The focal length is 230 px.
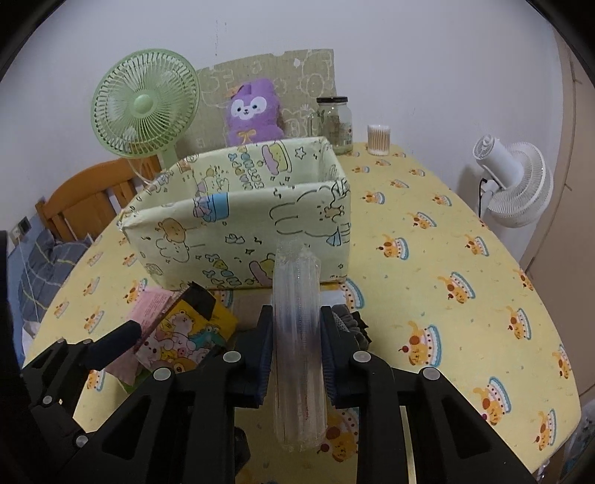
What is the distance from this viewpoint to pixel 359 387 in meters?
0.06

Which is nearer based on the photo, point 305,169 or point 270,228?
point 270,228

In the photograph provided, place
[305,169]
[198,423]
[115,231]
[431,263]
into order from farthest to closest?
[115,231], [305,169], [431,263], [198,423]

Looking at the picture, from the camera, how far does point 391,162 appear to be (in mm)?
438

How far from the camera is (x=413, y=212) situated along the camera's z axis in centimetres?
28.2

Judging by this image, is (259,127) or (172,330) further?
(259,127)

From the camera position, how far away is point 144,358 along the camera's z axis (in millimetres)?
116

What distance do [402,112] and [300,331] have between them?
2.178ft

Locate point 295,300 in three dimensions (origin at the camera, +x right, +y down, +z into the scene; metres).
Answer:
(0.000, 0.021, 0.105)

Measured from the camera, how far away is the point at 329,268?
18.9cm

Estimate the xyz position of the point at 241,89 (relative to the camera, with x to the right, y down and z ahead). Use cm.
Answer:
(-13.3, -40.9, 44.8)

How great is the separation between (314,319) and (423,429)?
69 millimetres

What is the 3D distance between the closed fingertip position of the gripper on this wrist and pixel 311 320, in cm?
2.8

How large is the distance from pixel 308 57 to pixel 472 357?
66.2cm

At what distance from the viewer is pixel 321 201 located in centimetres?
14.8

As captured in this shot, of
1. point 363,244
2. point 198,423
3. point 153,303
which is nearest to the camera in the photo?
point 198,423

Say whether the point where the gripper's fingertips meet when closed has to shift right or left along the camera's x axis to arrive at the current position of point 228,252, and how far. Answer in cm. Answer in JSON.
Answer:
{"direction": "left", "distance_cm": 5.5}

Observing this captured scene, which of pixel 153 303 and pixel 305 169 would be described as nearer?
pixel 153 303

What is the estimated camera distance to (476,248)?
21.6cm

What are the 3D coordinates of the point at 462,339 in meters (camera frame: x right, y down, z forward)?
(0.136, 0.069, 0.142)

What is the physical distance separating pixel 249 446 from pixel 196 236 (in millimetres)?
158

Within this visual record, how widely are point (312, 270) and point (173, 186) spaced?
0.731 feet

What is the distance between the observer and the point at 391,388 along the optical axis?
0.06 meters

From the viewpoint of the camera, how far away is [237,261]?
0.18 metres

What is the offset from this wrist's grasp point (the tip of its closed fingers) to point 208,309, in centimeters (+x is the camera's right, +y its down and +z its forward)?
(-6.5, 0.3, 2.7)

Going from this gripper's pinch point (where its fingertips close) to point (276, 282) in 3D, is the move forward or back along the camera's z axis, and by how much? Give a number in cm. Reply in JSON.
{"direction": "back", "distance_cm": 1.9}

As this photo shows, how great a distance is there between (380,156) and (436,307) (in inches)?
16.54
